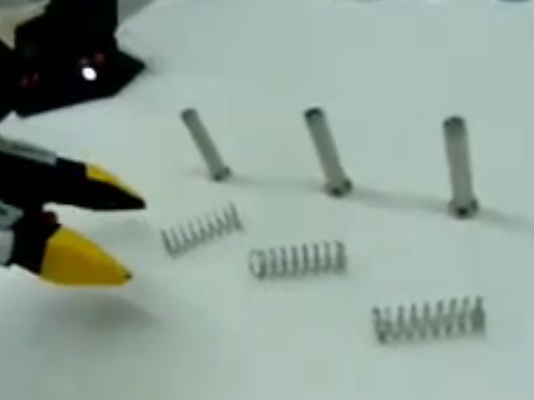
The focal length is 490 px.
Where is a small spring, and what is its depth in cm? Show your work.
Position in the image: (321, 257)
Edges: (250, 264), (344, 255)
Size in pixels = √((344 − 250)² + (264 − 255)²) = 94 px
True size ≈ 5.2 cm
Distance = focal length × true size / size in pixels = 490 × 5.2 / 94 = 27.1 cm
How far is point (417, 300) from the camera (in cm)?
22.2
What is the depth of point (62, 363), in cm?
28.5
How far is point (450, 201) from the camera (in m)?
0.257
